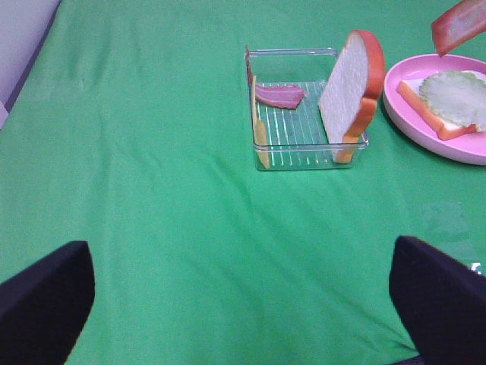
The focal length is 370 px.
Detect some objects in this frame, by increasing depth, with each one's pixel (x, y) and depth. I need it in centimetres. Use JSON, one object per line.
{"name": "reddish-brown flat object", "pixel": [465, 20], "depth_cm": 43.1}
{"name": "pink plate", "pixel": [468, 148], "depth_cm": 48.0}
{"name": "sandwich", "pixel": [452, 103], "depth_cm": 49.5}
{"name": "pink object", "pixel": [287, 96], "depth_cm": 54.4}

